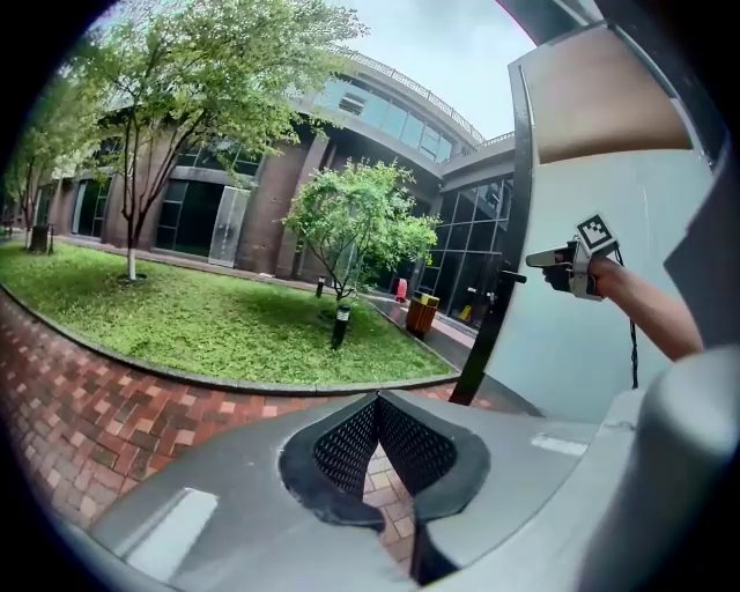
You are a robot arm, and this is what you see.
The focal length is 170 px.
### Which object has the greater depth, the spot at pixel (442,324) or the spot at pixel (423,245)? Answer in a sentence.
Of the spot at pixel (442,324) and the spot at pixel (423,245), the more remote from the camera is the spot at pixel (442,324).

### Distance between the point @ (507,274) and the spot at pixel (286,298) please
Answer in a sentence.
The straight-line distance between the point @ (507,274) and the spot at pixel (286,298) is 3.60 meters.

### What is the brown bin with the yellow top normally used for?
It is normally used for throwing away litter.

### Camera-to-point @ (507,274) range? Answer in a sentence.
Relative to the camera, the point @ (507,274) sits at a depth of 0.48 meters.

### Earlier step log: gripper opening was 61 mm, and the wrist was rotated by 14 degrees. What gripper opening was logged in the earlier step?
The logged gripper opening was 61 mm.

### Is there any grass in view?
Yes, there is a patch of green grass.

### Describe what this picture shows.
A fisheye view from a gripper with black ribbed fingers shows a brick path, a lawn with trees, a large building behind it, and an arm with a marker-tagged device on the hand by a pale door-like panel at the right.

